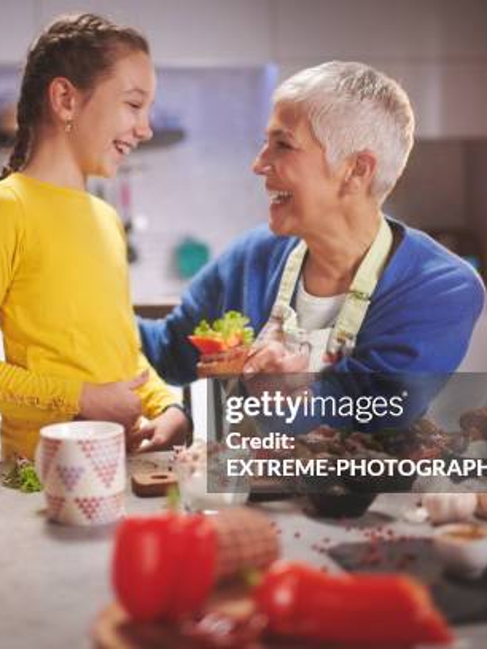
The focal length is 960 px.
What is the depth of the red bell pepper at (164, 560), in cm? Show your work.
Edge pixels: (164, 512), (164, 620)
Real span ≈ 9.6 cm
Span in pixels = 620 - 512 = 108 px
Distance = focal length · real span / span in pixels = 960 · 9.6 / 108 = 85.3 cm
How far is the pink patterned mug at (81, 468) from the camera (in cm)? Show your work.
Edge pixels: (82, 420), (82, 527)
Real span ≈ 13.7 cm
Span in pixels = 527 - 420 = 107 px
Distance = focal length · real span / span in pixels = 960 · 13.7 / 107 = 122.9 cm
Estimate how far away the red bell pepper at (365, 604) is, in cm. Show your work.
Edge pixels: (253, 597), (445, 619)
Real span ≈ 16.0 cm
Span in pixels = √((445 - 253)² + (619 - 597)²) = 193 px
Distance = focal length · real span / span in pixels = 960 · 16.0 / 193 = 79.6 cm
